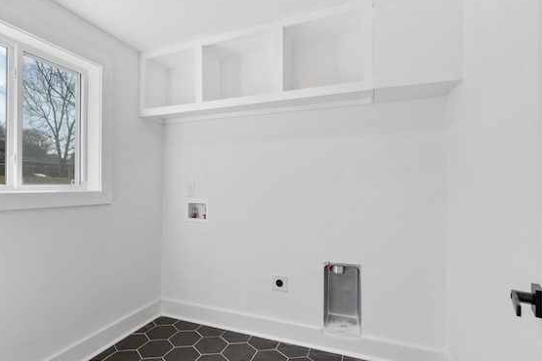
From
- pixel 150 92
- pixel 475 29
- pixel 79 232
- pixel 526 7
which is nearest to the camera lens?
pixel 526 7

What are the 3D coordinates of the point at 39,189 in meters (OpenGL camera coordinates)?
(-1.44, -0.06, -1.69)

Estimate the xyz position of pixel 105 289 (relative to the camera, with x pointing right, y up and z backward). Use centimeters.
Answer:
(-122, -80, -202)

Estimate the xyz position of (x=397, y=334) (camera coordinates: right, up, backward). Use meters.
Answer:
(0.84, -1.02, -1.92)

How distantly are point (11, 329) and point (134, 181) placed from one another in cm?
118

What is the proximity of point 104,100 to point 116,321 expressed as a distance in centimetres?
165

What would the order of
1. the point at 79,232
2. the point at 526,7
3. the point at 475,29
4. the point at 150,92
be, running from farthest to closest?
the point at 150,92
the point at 79,232
the point at 475,29
the point at 526,7

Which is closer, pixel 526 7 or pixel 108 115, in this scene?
pixel 526 7

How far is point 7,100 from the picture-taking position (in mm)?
1540

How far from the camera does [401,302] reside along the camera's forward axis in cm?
193

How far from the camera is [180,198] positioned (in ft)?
8.24

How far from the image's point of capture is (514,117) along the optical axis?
3.51 feet

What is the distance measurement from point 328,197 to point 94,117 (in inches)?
70.3

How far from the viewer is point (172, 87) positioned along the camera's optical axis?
260 cm

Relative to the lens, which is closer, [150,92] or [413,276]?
[413,276]

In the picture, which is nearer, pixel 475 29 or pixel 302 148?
pixel 475 29

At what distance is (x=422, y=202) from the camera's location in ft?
6.23

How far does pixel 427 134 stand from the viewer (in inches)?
74.6

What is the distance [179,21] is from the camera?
1951 millimetres

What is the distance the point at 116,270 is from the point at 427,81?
2435mm

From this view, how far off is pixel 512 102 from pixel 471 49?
541mm

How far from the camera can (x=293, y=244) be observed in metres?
2.17

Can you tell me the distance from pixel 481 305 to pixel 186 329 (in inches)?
79.4
